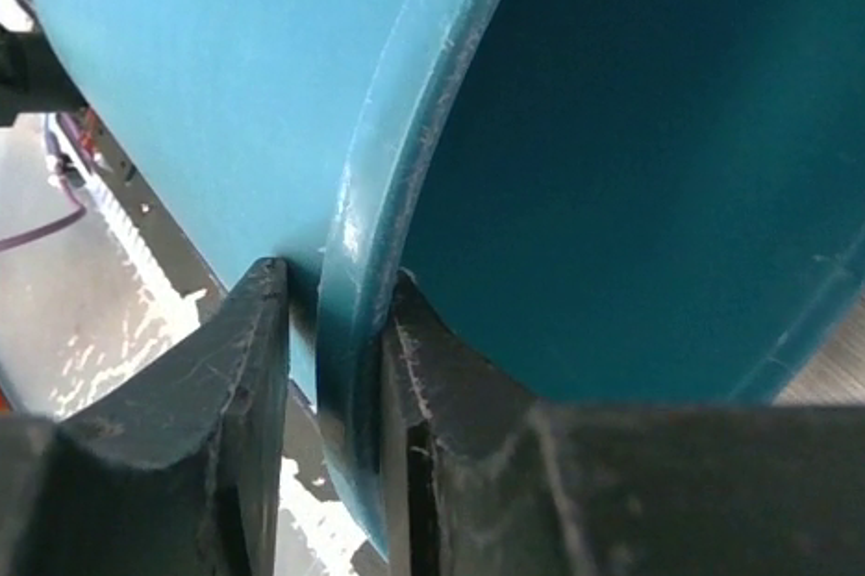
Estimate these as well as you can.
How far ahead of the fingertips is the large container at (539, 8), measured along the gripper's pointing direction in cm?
12.5
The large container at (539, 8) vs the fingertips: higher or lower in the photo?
Higher.
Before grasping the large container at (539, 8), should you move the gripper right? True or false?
True.
